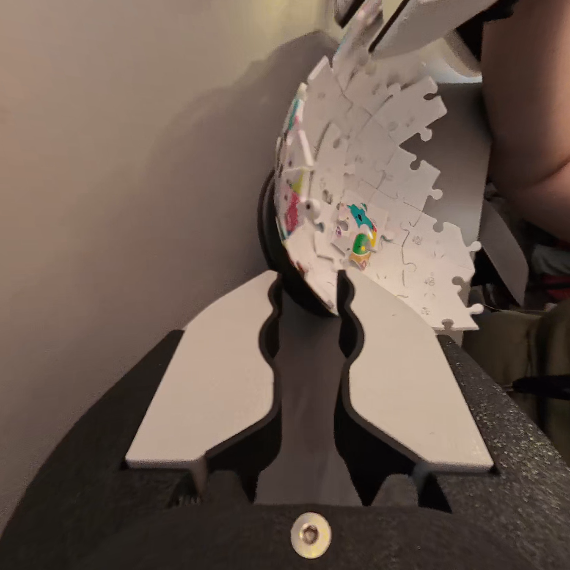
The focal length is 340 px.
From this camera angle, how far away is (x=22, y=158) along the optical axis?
121 mm

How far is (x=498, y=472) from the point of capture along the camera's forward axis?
57 millimetres

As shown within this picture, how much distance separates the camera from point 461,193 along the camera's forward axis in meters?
0.271

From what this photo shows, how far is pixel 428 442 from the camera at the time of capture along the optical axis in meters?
0.063

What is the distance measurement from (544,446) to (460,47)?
36.5 centimetres

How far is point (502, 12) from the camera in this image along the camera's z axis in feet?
0.494

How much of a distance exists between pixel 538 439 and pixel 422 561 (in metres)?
0.037

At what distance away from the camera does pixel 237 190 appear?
161mm

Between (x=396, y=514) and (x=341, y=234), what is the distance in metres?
0.133

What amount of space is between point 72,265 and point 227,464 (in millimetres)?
93

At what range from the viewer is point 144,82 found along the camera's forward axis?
0.480ft

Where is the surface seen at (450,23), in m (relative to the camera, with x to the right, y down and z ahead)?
(0.064, -0.099, 0.128)

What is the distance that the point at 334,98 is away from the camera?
0.140 meters

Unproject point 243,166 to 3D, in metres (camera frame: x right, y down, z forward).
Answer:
(-0.018, -0.056, 0.165)

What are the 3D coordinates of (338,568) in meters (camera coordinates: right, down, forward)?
(0.008, 0.038, 0.044)

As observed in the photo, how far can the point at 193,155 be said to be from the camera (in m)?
0.152
